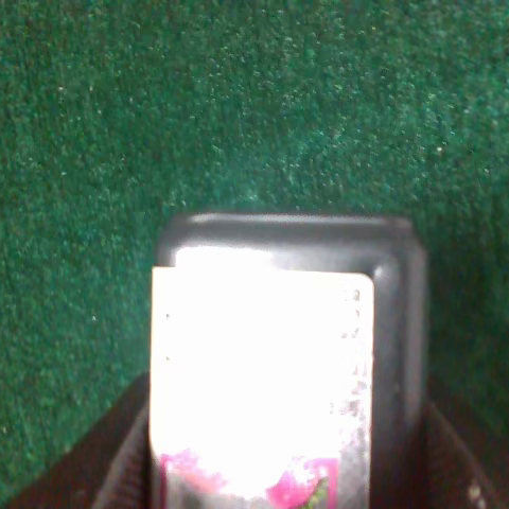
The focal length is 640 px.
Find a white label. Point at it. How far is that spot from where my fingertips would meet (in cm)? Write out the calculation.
Where the fingertips would meet: at (276, 415), depth ≈ 12.4 cm
White label: at (261, 361), depth ≈ 9.1 cm
Forward = object depth - fingertip depth = 9.1 - 12.4 = -3.3 cm
Right of the fingertips ≈ -0.3 cm
Down from the fingertips ≈ -1.6 cm
Total distance = √(forward² + right² + down²) = √((-3.3)² + (-0.3)² + (-1.6)²) = 3.7 cm
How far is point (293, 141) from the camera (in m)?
0.223
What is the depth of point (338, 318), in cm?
9.0
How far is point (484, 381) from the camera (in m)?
0.231
